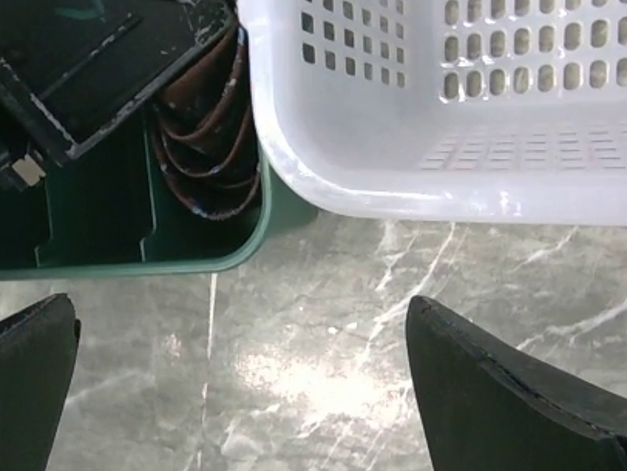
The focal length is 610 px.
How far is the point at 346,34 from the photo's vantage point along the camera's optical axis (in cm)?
22.9

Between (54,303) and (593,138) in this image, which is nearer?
(54,303)

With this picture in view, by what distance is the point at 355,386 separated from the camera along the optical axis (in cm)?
30.4

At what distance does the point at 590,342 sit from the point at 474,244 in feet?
0.205

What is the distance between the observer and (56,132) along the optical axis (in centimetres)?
20.1

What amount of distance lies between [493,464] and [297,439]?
0.765ft

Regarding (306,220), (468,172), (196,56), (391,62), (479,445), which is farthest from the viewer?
(306,220)

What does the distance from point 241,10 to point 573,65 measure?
0.143 meters

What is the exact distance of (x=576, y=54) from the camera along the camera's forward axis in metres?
0.255

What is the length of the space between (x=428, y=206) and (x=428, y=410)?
0.065 metres

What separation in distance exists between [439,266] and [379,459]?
3.99 inches

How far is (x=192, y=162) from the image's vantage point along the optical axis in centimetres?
24.7

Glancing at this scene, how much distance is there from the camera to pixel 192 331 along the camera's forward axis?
0.334m

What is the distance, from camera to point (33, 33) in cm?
19.9

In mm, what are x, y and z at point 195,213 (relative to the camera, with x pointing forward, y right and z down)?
(276, -55, -10)

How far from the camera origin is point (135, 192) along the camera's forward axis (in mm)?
331

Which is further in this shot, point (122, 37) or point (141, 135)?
point (141, 135)

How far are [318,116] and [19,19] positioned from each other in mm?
106

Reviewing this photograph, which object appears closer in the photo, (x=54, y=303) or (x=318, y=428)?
(x=54, y=303)

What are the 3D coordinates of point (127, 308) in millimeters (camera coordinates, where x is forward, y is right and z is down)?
(348, -109, 43)

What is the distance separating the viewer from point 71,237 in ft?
0.938

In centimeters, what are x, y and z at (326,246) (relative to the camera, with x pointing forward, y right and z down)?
(30.3, 0.6, 0.5)

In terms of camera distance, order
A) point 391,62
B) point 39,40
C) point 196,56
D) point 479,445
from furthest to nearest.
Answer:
point 391,62 → point 196,56 → point 39,40 → point 479,445
